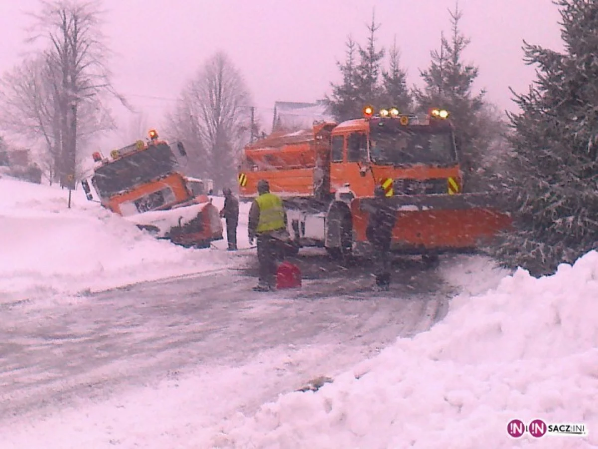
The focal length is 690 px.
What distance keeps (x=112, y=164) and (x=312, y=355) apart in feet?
40.4

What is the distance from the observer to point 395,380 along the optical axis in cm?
472

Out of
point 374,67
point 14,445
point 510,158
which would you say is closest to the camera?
point 14,445

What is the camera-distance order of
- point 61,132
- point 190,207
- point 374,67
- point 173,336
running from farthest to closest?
1. point 61,132
2. point 374,67
3. point 190,207
4. point 173,336

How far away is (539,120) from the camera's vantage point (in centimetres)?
947

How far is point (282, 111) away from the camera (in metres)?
64.0

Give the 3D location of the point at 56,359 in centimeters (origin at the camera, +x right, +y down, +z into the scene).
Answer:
(-248, 138, 708)

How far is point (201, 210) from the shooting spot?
16719 mm

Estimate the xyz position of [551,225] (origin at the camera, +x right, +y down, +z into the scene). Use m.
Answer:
(3.49, 0.01, 9.55)

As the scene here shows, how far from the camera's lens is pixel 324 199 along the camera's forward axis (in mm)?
13984

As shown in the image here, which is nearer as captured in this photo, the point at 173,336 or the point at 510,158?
the point at 173,336

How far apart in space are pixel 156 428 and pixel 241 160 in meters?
13.8

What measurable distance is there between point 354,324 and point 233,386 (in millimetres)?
2811

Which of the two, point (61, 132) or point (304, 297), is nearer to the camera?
point (304, 297)

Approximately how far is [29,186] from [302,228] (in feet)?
70.4

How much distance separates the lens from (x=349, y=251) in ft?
43.7

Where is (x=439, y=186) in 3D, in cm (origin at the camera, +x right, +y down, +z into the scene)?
(259, -70, 1271)

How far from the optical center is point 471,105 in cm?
2128

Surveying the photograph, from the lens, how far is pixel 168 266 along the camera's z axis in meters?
13.7

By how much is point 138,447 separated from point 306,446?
4.12ft

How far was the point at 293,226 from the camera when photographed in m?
14.7

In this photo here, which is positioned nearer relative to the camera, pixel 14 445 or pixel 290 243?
pixel 14 445

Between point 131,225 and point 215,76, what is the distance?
152ft
